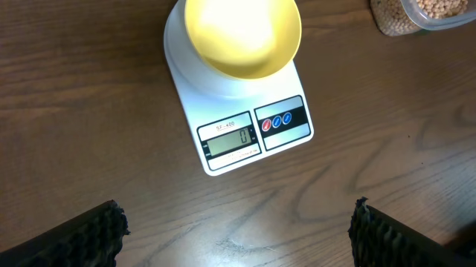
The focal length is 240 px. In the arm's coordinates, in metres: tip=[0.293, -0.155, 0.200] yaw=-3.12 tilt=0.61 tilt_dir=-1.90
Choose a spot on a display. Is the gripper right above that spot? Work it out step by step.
Display: pixel (236, 138)
Where the gripper would land: (198, 179)
Error right in the picture ≈ 0.042 m
Error up in the picture ≈ 0.051 m
Picture right, in the arm's axes = (cos(yaw), sin(yaw)) = (cos(-3.12), sin(-3.12)) = (-1.000, -0.022)
Picture up, in the arm's axes = (-sin(yaw), cos(yaw)) = (0.022, -1.000)
Move = error right · picture right + error up · picture up = 0.042 · (-1.000, -0.022) + 0.051 · (0.022, -1.000) = (-0.041, -0.052) m
New position = tip + move = (0.293, -0.155) + (-0.041, -0.052) = (0.252, -0.207) m
Length of the move = √((-0.041)² + (-0.052)²) = 0.066 m
Lined up (within 0.02 m)? 0.066 ≥ 0.02, so no
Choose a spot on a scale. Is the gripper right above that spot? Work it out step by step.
Scale: pixel (248, 118)
Where the gripper would land: (198, 179)
Error right in the picture ≈ 0.056 m
Error up in the picture ≈ 0.076 m
Picture right, in the arm's axes = (cos(yaw), sin(yaw)) = (cos(-3.12), sin(-3.12)) = (-1.000, -0.022)
Picture up, in the arm's axes = (-sin(yaw), cos(yaw)) = (0.022, -1.000)
Move = error right · picture right + error up · picture up = 0.056 · (-1.000, -0.022) + 0.076 · (0.022, -1.000) = (-0.054, -0.077) m
New position = tip + move = (0.293, -0.155) + (-0.054, -0.077) = (0.239, -0.232) m
Length of the move = √((-0.054)² + (-0.077)²) = 0.094 m
Lined up (within 0.02 m)? 0.094 ≥ 0.02, so no
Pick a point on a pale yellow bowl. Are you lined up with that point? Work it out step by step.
Pale yellow bowl: pixel (243, 32)
Where the gripper would land: (198, 179)
Error right in the picture ≈ 0.042 m
Error up in the picture ≈ 0.171 m
Picture right, in the arm's axes = (cos(yaw), sin(yaw)) = (cos(-3.12), sin(-3.12)) = (-1.000, -0.022)
Picture up, in the arm's axes = (-sin(yaw), cos(yaw)) = (0.022, -1.000)
Move = error right · picture right + error up · picture up = 0.042 · (-1.000, -0.022) + 0.171 · (0.022, -1.000) = (-0.038, -0.172) m
New position = tip + move = (0.293, -0.155) + (-0.038, -0.172) = (0.255, -0.327) m
Length of the move = √((-0.038)² + (-0.172)²) = 0.176 m
Lined up (within 0.02 m)? 0.176 ≥ 0.02, so no
